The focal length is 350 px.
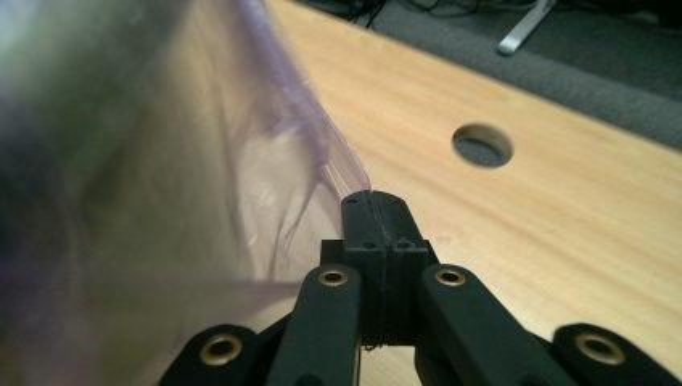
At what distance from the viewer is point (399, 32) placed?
1516mm

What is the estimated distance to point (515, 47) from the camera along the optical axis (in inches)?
55.25

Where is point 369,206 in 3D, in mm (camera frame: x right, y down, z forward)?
(9, 4, 107)

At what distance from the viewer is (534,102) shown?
0.317 metres

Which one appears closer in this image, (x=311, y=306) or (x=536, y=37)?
(x=311, y=306)

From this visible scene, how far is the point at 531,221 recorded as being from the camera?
0.247 meters

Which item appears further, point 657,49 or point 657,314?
point 657,49

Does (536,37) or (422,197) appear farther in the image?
(536,37)

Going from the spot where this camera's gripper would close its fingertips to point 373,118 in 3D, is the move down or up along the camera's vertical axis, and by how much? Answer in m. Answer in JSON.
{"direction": "up", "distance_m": 0.075}

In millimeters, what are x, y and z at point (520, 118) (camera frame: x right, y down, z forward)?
(159, -67, 306)

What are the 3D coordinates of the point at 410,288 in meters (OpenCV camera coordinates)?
(0.016, 0.022, 0.080)

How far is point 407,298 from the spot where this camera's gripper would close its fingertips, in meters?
0.036

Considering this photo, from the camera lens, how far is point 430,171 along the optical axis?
0.272 m

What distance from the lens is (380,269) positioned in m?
0.081

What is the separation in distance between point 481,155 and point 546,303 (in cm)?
12.1

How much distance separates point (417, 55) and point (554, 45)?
1.450 meters

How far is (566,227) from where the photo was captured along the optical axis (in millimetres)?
245

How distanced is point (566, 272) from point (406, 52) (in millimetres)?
252

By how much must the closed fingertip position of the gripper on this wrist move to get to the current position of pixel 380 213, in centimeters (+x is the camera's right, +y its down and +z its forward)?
(0.3, -0.3, -1.1)

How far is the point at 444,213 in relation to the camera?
0.251 metres

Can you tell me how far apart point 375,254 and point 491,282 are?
172mm

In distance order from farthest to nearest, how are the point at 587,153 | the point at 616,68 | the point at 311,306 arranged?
the point at 616,68
the point at 587,153
the point at 311,306

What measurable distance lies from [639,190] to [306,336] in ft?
1.027

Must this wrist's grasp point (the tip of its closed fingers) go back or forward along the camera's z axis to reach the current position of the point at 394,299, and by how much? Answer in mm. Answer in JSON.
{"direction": "back", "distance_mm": 32}

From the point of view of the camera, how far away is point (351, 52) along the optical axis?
36.0 cm

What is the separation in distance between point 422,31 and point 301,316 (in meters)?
1.674

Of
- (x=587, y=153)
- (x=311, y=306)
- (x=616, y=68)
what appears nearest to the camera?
(x=311, y=306)
